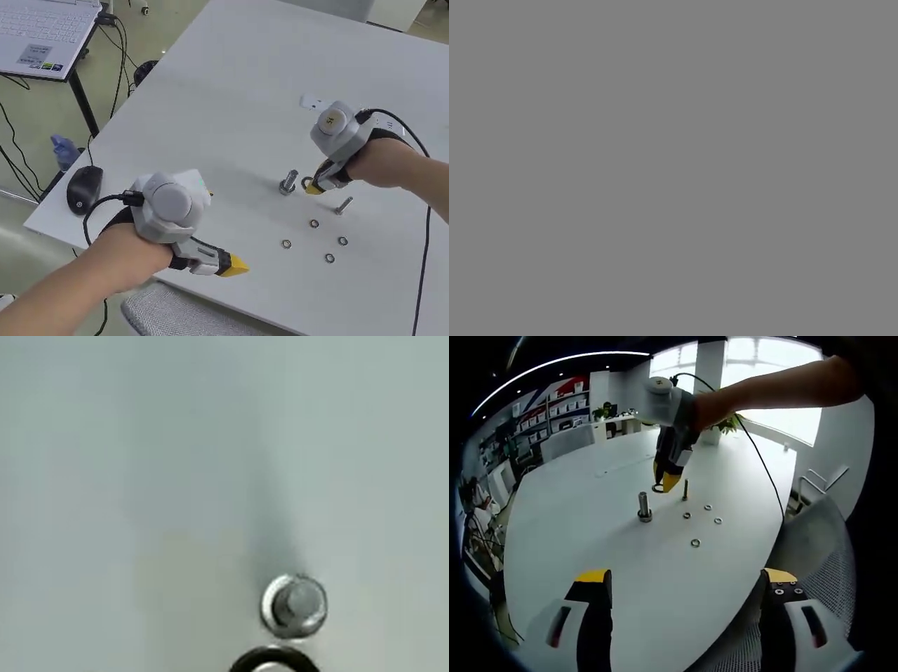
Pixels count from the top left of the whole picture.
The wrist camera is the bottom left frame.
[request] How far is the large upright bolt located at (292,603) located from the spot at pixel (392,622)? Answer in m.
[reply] Estimated: 0.06 m.
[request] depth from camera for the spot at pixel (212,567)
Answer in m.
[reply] 0.21 m or so.
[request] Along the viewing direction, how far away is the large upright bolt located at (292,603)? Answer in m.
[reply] 0.19 m or so.
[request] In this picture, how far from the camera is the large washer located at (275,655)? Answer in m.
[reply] 0.12 m.
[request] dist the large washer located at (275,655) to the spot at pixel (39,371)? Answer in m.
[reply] ~0.29 m
